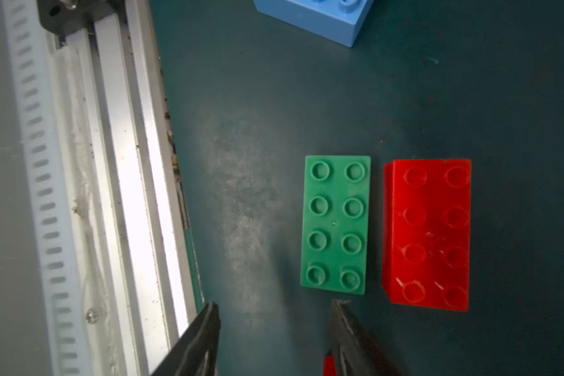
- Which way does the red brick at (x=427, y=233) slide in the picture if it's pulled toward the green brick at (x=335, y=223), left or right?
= left
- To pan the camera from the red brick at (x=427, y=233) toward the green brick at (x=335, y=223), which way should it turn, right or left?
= left
